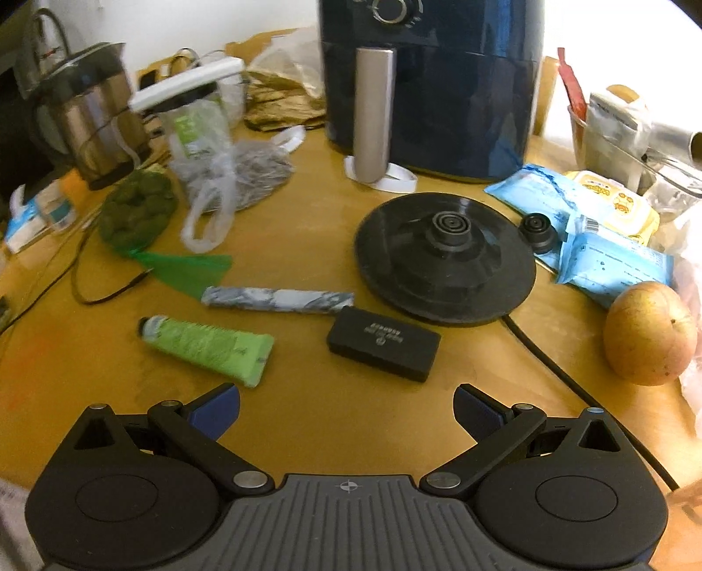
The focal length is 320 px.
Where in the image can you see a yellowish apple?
(650, 334)

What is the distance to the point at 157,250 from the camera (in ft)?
0.99

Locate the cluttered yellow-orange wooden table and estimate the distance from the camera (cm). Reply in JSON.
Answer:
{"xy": [307, 422], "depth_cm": 18.8}

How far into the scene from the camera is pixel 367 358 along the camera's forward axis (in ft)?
0.67

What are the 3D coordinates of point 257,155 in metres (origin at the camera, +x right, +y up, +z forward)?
(-0.105, 0.174, 0.345)

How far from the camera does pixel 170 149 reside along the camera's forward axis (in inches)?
15.41

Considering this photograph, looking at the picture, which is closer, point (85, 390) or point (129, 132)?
point (85, 390)

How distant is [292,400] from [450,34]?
32.4 centimetres

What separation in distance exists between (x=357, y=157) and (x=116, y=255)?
0.936 feet

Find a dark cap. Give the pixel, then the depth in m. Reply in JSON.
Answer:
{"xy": [142, 326], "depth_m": 0.216}

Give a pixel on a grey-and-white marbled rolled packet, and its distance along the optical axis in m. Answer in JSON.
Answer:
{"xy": [279, 300], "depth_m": 0.238}

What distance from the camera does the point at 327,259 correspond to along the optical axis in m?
0.27

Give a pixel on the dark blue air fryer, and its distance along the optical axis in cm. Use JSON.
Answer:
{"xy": [439, 88], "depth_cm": 25.3}

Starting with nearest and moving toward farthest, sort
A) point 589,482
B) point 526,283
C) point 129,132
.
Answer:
1. point 589,482
2. point 526,283
3. point 129,132

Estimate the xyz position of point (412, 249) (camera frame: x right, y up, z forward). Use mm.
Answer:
(49, 42, 245)

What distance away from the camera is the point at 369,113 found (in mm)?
248

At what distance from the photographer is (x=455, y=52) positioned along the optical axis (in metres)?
0.22

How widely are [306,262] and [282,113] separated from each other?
1.152ft

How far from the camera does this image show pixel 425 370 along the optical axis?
19.2cm

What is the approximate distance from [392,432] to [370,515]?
5.52 inches

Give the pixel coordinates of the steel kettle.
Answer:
[88,114]

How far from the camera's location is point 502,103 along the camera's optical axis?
0.833 ft

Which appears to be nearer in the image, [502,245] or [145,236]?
[502,245]
